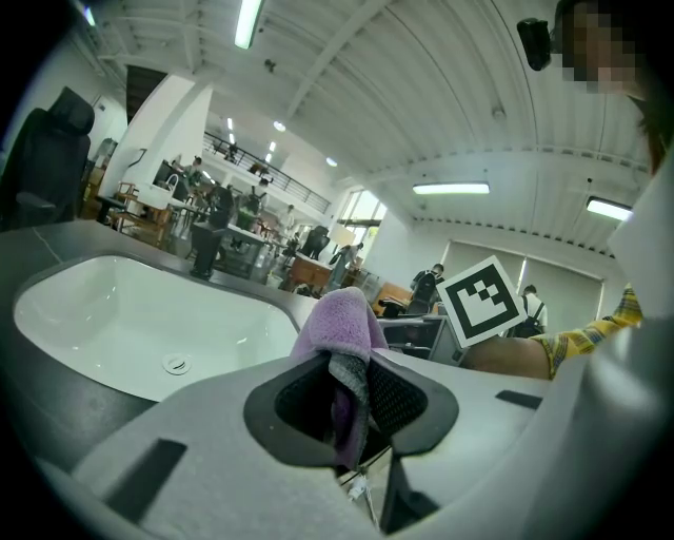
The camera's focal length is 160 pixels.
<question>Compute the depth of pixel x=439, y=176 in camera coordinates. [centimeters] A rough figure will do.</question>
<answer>About 219 centimeters.</answer>
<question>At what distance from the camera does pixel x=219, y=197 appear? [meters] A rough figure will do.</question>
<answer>Pixel x=219, y=197 sits about 0.29 meters away.</answer>
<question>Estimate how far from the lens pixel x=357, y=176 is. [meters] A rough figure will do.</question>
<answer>Around 3.00 meters.</answer>
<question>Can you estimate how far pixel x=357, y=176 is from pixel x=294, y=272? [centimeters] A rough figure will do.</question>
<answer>Somewhere around 230 centimeters.</answer>
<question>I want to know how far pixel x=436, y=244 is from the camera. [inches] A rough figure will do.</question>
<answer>143 inches from the camera.</answer>
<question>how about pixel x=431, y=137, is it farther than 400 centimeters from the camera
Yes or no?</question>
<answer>No</answer>
